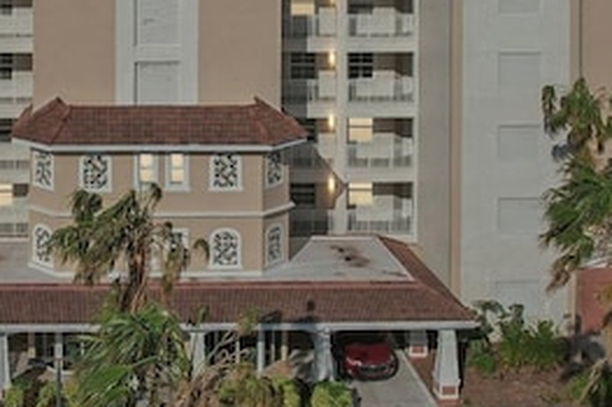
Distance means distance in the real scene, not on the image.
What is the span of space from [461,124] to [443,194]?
2921 millimetres

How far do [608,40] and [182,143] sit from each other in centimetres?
1810

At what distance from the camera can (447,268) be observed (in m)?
46.4

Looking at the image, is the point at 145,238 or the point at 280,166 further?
the point at 280,166

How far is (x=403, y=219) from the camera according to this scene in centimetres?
4971

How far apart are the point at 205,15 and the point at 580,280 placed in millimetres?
17146

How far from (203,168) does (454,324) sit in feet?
32.2

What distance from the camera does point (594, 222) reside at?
1000 inches

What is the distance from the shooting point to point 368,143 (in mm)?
49971

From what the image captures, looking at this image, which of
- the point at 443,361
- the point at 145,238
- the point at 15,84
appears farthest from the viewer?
the point at 15,84

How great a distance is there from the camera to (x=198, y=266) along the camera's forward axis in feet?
137

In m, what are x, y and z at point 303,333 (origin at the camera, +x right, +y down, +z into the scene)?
(-0.11, 4.44, 42.47)

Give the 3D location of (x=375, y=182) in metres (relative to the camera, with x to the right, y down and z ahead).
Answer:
(2.82, -0.88, 50.02)

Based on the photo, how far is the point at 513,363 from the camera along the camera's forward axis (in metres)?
43.5

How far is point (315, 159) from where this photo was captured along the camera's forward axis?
162ft

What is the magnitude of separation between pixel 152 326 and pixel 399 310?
2007cm

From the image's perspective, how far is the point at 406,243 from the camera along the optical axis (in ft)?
163

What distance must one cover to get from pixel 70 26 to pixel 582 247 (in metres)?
24.4

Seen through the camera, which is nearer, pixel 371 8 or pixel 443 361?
pixel 443 361

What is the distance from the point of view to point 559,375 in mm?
43285

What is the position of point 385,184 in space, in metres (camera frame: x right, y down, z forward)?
(3.27, -0.81, 51.29)

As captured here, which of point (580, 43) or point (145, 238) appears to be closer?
point (145, 238)

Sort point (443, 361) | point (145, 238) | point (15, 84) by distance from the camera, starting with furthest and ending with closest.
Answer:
point (15, 84)
point (443, 361)
point (145, 238)
